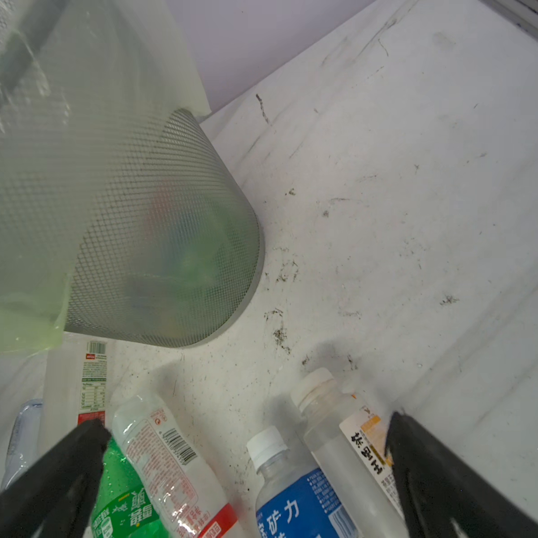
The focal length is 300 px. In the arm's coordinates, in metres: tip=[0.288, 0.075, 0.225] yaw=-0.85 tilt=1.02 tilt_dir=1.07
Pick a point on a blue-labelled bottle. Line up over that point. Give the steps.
Blue-labelled bottle: at (297, 493)
Going straight down, the gripper lands at: (349, 431)
Gap right in the picture ≈ -0.041 m
Gap up in the picture ≈ -0.037 m
Picture right, in the arm's axes = (cos(yaw), sin(yaw)) = (cos(-0.85), sin(-0.85)) = (0.660, -0.751)
Picture up, in the arm's axes = (-sin(yaw), cos(yaw)) = (0.751, 0.660)
Move = gap right × picture right + gap up × picture up = -0.041 × (0.660, -0.751) + (-0.037) × (0.751, 0.660) = (-0.055, 0.006) m
New position = tip + move = (0.288, 0.075) + (-0.055, 0.006) = (0.233, 0.081) m
Length of the move = √((-0.055)² + 0.006²) = 0.055 m
Lined up to begin with (within 0.02 m)? 0.055 ≥ 0.02, so no
